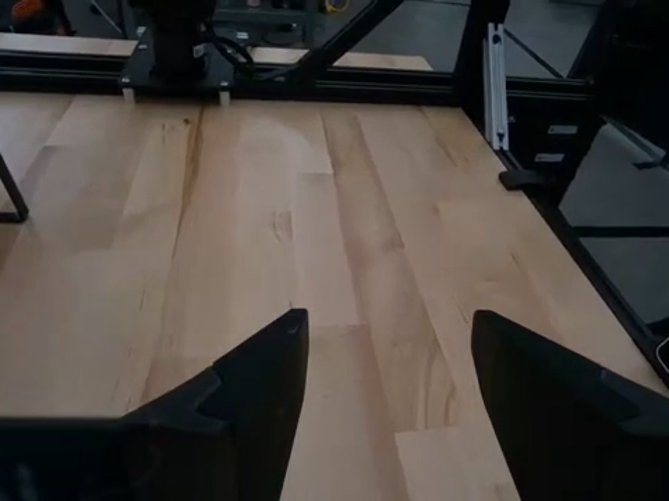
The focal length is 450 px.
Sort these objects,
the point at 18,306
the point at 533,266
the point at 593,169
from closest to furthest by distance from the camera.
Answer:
1. the point at 18,306
2. the point at 533,266
3. the point at 593,169

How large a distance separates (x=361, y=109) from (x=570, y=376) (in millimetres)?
535

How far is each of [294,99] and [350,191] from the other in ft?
0.66

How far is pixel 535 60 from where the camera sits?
10.654 feet

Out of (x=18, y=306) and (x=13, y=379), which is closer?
(x=13, y=379)

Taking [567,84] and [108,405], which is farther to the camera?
[567,84]

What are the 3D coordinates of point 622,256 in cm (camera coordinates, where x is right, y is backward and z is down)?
(118.2, -179.2, 2.5)

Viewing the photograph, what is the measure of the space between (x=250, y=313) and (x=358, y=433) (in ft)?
0.36

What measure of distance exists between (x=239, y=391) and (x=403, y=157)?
1.460ft

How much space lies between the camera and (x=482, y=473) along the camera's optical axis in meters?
0.24

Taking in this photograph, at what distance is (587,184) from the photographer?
2.20 metres

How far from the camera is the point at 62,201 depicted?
383mm

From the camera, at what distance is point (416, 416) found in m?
0.26

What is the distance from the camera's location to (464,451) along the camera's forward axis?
25.0 cm

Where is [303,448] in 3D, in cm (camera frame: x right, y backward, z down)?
(-1.7, -24.5, 10.8)

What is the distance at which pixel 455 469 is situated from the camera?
24.2 cm

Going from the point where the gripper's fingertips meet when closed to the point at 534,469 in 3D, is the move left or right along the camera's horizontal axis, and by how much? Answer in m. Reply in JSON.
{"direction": "right", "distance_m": 0.020}

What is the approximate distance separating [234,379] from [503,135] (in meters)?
0.53

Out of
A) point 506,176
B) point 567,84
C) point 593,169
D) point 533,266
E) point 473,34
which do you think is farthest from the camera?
point 593,169

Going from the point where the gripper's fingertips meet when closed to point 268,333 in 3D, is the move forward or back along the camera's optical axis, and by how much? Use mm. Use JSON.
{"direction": "back", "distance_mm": 18}

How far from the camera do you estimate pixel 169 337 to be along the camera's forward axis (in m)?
0.29

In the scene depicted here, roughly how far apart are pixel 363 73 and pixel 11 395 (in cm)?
50.8

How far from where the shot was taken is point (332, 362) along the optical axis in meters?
0.29

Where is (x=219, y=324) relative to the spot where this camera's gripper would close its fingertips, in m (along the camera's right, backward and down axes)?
(-0.091, -0.193, 0.029)

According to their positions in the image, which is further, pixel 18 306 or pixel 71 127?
pixel 71 127

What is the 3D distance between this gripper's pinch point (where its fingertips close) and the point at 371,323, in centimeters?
20.7

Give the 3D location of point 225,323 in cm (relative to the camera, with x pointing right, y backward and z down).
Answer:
(-7.3, -30.4, 4.9)
